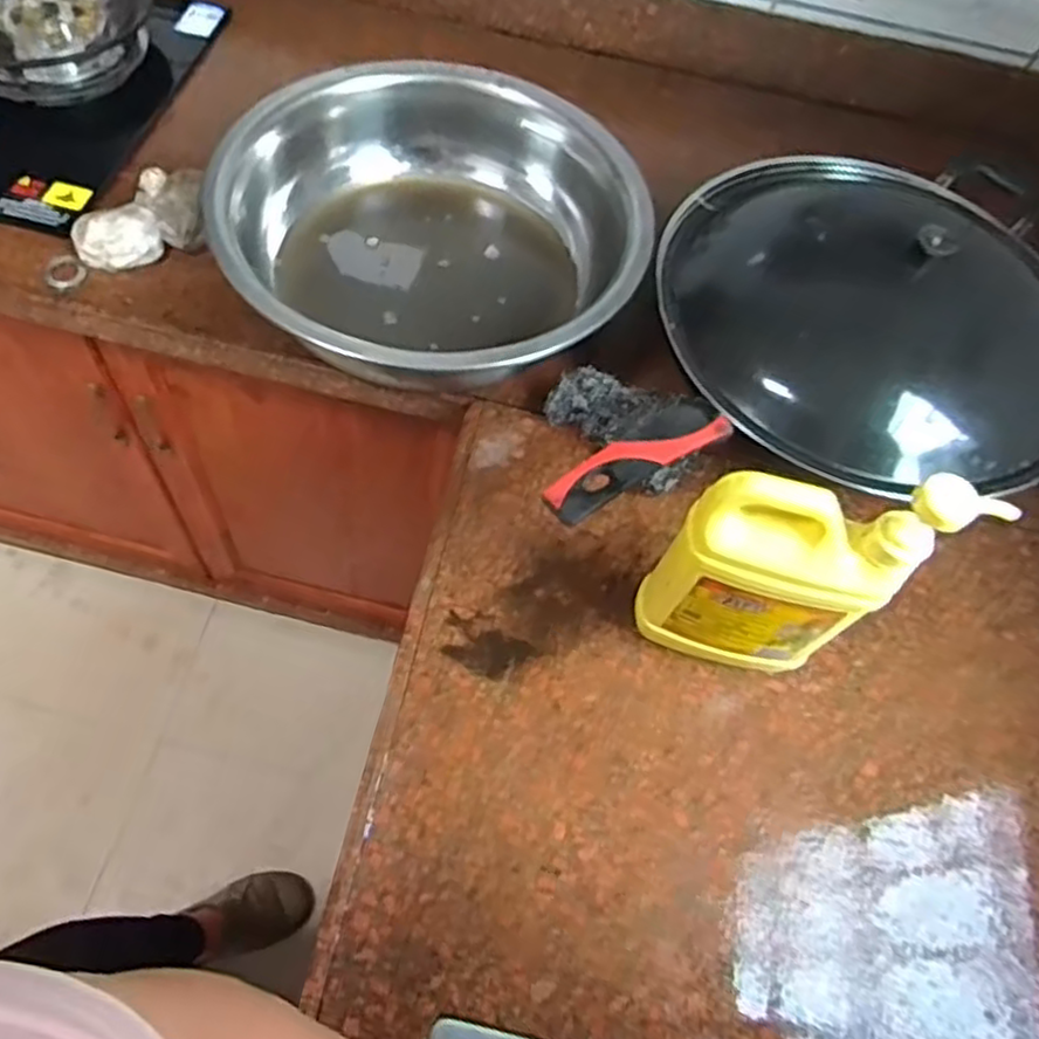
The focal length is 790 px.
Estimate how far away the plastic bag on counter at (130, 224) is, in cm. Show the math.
Edge pixels: (69, 236), (201, 190)
Actual span ≈ 13.1 cm
Span in pixels = √((201 − 69)² + (236 − 190)²) = 140 px
Depth = focal length × actual span / span in pixels = 790 × 13.1 / 140 = 73.9 cm
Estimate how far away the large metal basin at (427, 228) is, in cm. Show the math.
Edge pixels: (204, 226), (656, 226)
Actual span ≈ 41.4 cm
Span in pixels = 656 − 204 = 452 px
Depth = focal length × actual span / span in pixels = 790 × 41.4 / 452 = 72.4 cm
